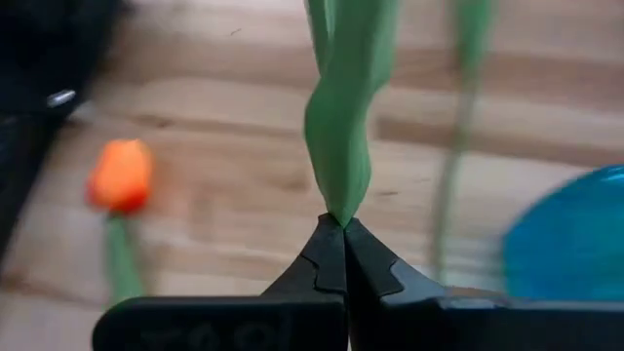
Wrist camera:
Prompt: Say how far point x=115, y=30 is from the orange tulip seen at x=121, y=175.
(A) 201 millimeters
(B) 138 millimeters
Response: B

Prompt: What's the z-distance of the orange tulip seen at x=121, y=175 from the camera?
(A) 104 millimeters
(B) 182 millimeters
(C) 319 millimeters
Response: B

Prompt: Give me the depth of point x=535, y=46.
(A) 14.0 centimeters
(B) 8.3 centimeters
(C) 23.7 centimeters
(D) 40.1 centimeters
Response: C

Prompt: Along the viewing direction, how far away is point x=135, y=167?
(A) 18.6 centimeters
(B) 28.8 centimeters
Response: A

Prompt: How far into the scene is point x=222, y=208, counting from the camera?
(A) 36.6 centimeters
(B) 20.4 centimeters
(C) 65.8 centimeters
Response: B

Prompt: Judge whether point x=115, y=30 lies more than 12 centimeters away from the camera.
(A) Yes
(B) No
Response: A

